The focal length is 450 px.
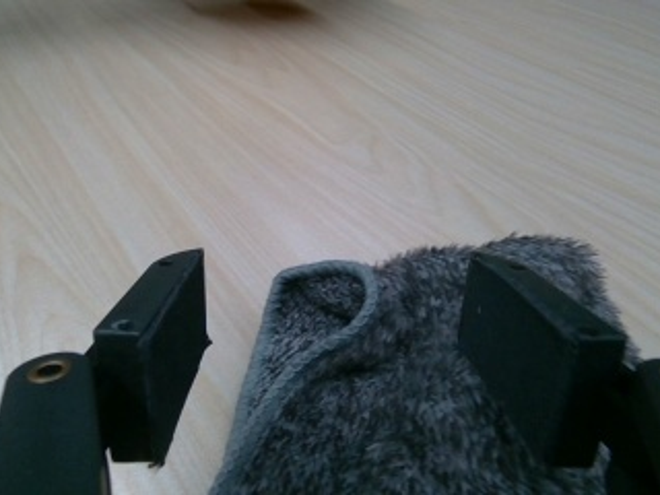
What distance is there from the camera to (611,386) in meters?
0.070

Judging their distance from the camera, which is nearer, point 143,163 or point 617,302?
point 617,302

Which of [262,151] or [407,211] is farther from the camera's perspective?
[262,151]

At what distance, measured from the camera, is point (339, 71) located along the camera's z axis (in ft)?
0.987

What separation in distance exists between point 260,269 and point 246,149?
0.083 m

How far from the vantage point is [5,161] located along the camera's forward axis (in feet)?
0.718

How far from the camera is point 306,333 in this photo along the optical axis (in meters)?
0.150

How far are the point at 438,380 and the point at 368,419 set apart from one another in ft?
0.075

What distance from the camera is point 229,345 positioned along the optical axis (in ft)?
0.524

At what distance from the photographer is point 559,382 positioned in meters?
0.071

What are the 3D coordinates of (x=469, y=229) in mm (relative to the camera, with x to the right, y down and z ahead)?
(62, -8, 207)

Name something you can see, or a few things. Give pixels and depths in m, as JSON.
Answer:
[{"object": "crumpled grey fleece cloth", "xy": [411, 411], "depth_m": 0.123}]

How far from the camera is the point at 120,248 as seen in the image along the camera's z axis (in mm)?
186

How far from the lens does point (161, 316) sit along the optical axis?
0.231ft

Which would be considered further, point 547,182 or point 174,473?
point 547,182

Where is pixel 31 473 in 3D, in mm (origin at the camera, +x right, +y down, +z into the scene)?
(-32, 24, 45)

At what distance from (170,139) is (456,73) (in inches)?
7.60

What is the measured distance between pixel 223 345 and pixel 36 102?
8.39 inches
